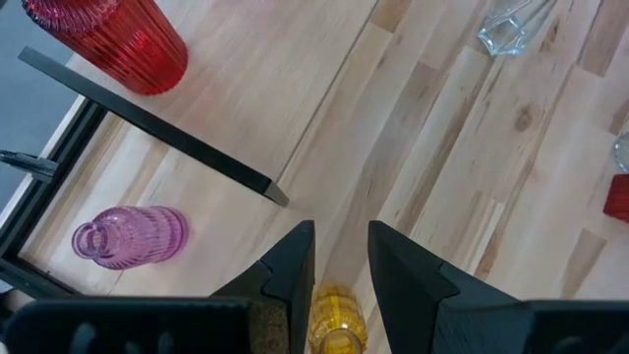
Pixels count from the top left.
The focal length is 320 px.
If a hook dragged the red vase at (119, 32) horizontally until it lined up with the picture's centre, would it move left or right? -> Right
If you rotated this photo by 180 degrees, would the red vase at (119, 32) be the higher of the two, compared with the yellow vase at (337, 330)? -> No
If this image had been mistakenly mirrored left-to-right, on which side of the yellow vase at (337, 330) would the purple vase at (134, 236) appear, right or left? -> Right
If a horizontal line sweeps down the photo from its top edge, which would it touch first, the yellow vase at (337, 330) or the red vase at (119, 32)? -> The red vase
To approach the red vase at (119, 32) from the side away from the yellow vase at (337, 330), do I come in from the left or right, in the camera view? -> Left
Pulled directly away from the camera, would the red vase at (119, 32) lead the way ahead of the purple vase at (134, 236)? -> No
